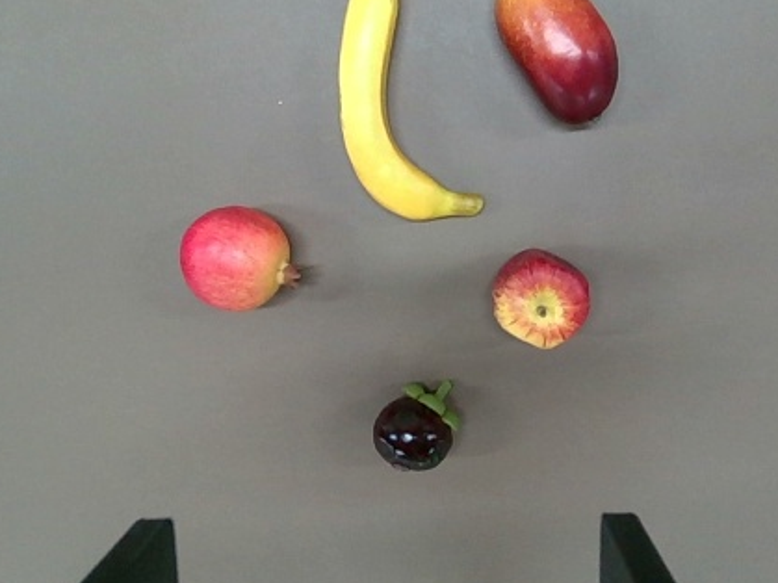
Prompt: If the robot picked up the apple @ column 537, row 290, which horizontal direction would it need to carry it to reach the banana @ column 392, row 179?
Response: left

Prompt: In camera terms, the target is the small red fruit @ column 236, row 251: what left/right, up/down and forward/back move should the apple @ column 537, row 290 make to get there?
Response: left: 213mm; up: 27mm; forward: 7mm

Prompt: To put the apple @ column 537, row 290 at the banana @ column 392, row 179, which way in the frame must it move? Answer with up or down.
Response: up

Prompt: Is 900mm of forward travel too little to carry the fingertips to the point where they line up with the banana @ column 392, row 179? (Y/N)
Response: N

